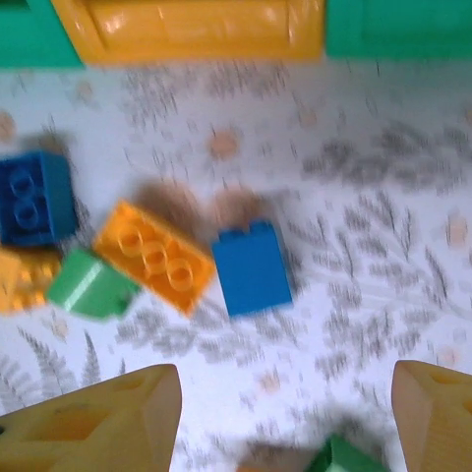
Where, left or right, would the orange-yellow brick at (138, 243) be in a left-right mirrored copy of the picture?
Right.
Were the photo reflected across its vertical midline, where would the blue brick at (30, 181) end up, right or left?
Right.
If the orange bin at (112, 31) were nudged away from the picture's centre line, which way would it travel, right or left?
Left.
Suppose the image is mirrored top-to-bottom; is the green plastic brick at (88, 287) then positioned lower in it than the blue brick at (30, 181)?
No.
